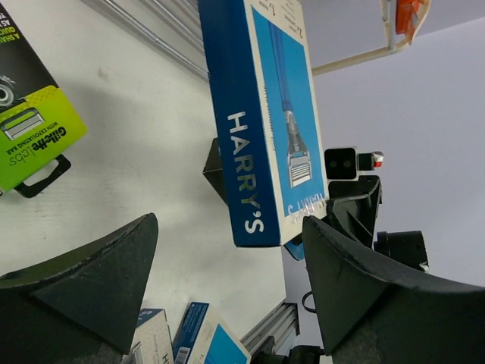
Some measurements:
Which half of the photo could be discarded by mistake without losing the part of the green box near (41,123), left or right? right
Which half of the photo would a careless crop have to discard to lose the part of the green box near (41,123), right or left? left
